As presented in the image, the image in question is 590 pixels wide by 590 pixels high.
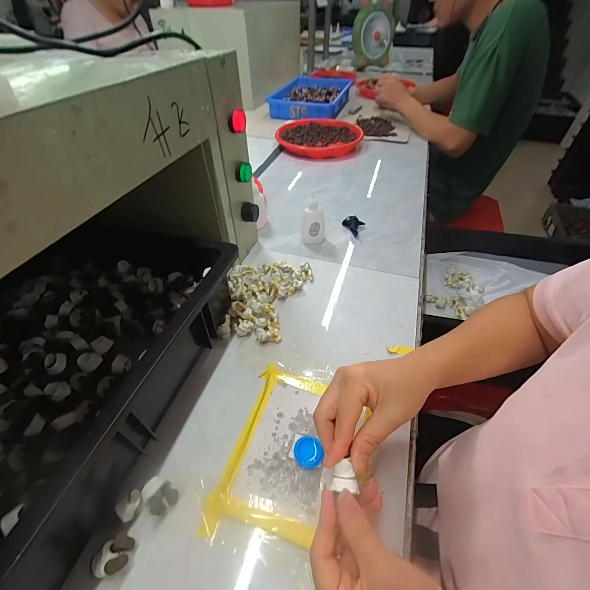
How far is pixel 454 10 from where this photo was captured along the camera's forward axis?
790 mm

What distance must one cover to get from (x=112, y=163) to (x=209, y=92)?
16.8 cm

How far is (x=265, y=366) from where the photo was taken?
37.4 cm

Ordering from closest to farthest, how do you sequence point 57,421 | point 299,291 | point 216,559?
point 216,559 → point 57,421 → point 299,291

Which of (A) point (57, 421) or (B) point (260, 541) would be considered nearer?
(B) point (260, 541)

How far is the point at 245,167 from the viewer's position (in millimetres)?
442

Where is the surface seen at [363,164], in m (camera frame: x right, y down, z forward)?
(0.190, -0.359, 0.831)

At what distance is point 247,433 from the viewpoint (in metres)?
0.317

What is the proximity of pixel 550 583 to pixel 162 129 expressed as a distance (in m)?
0.432

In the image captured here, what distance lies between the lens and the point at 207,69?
1.088 feet

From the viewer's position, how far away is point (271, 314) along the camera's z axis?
0.416 m

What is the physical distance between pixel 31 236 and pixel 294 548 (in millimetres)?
306

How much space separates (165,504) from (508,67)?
1.075 m

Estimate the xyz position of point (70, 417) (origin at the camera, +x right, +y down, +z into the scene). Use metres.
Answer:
(-0.224, 0.122, 0.301)

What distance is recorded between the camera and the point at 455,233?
2.355 ft

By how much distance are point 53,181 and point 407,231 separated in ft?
1.774

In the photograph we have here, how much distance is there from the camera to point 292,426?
0.320 metres

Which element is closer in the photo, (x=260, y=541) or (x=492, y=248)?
(x=260, y=541)

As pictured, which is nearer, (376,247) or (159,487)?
(159,487)

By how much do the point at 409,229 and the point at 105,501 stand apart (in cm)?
59.7

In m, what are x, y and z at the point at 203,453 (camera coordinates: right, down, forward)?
(-0.092, 0.160, 0.303)

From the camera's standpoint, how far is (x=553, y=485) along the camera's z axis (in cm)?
18.3

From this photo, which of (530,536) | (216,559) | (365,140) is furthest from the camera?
(365,140)
